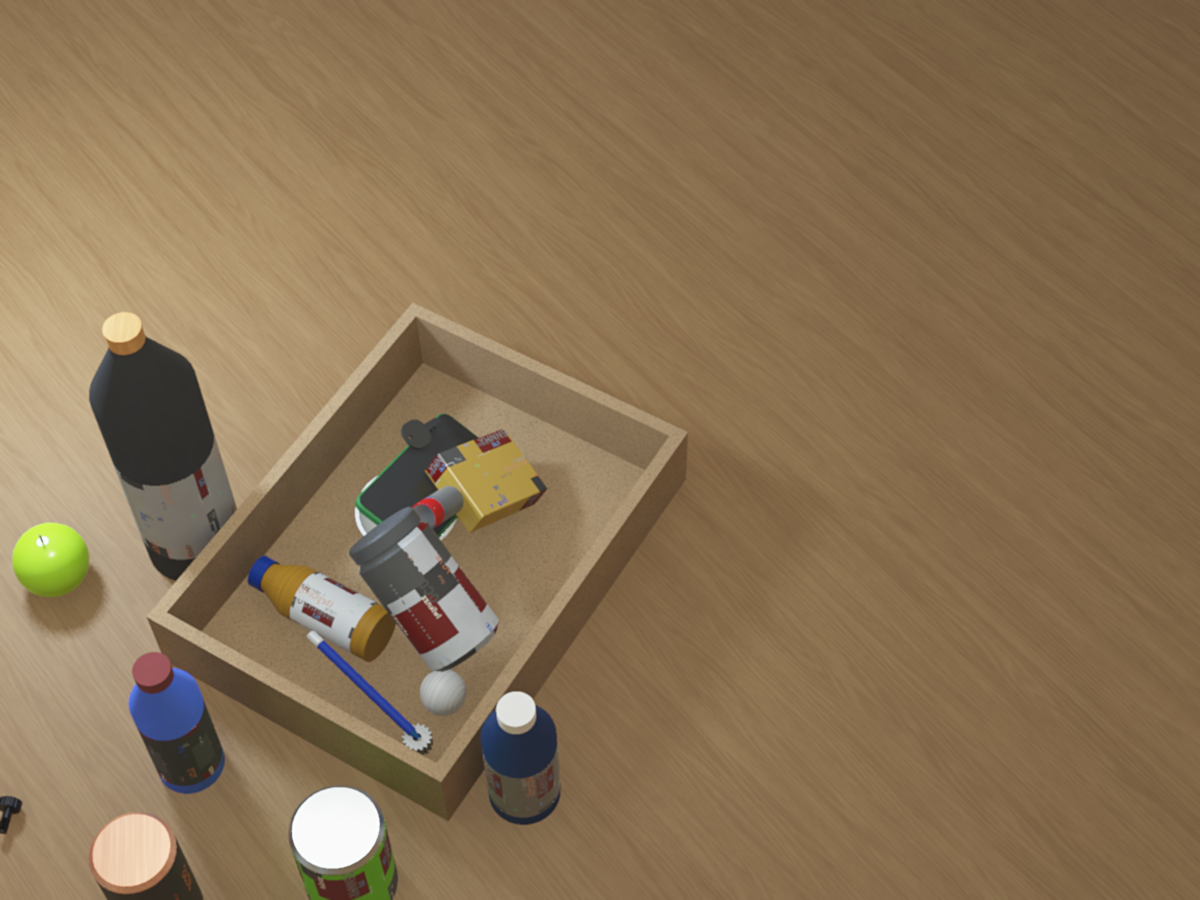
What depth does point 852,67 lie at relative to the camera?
2087 mm

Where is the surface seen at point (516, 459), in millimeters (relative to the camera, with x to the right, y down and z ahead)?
(-76, 9, 1735)

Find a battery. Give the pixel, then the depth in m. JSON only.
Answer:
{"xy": [439, 506], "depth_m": 1.649}

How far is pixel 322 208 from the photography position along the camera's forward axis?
1976 mm

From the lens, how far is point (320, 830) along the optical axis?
1454mm

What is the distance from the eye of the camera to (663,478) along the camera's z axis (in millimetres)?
1704

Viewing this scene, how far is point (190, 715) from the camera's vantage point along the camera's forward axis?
1.506 metres

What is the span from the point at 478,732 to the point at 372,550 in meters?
0.173

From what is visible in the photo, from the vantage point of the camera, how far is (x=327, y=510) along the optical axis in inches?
69.02

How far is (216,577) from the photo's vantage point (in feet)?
5.452

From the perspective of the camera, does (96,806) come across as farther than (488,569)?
No

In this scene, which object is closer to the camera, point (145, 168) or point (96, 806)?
point (96, 806)

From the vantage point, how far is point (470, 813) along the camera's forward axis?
1579 mm

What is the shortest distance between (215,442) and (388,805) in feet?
1.118

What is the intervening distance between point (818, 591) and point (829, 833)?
0.232m

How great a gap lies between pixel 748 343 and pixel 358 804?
25.28 inches

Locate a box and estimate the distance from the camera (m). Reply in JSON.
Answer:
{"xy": [487, 479], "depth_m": 1.703}

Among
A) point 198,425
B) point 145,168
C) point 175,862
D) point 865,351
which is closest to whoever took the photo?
point 175,862

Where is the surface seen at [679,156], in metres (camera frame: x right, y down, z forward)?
(0.084, -0.311, 2.012)
